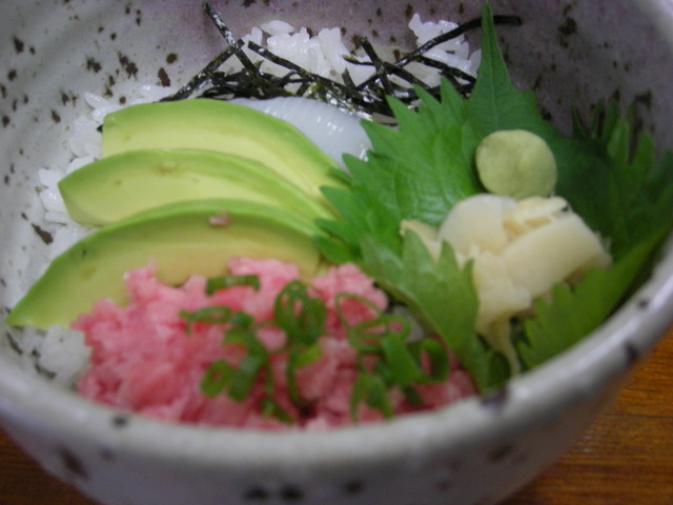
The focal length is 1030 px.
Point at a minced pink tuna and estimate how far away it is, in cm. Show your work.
Pixel: (181, 356)
Edge pixels: (86, 343), (465, 371)
Size in the image = sqrt((465 - 86)^2 + (371 - 343)^2) = 380 px
Real size ≈ 7.5 cm
Distance = focal length * real size / size in the image = 1030 * 7.5 / 380 = 20.3 cm
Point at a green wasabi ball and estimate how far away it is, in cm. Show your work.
Pixel: (516, 164)
Edge pixels: (476, 149), (555, 179)
Size in the image = sqrt((555 - 476)^2 + (179 - 149)^2) = 85 px
Real size ≈ 1.9 cm
Distance = focal length * real size / size in the image = 1030 * 1.9 / 85 = 23.0 cm
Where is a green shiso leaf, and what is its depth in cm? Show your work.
Pixel: (437, 299)
Edge pixels: (370, 238), (505, 379)
Size in the image = sqrt((505 - 370)^2 + (379 - 238)^2) = 195 px
Real size ≈ 4.0 cm
Distance = focal length * real size / size in the image = 1030 * 4.0 / 195 = 21.1 cm
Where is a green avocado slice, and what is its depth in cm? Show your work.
Pixel: (167, 249)
Edge pixels: (9, 312), (303, 218)
Size in the image = sqrt((303 - 9)^2 + (312 - 218)^2) = 309 px
Real size ≈ 6.7 cm
Distance = focal length * real size / size in the image = 1030 * 6.7 / 309 = 22.3 cm
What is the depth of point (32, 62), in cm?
26.3
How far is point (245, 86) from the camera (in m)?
0.283
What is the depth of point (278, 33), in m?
0.299
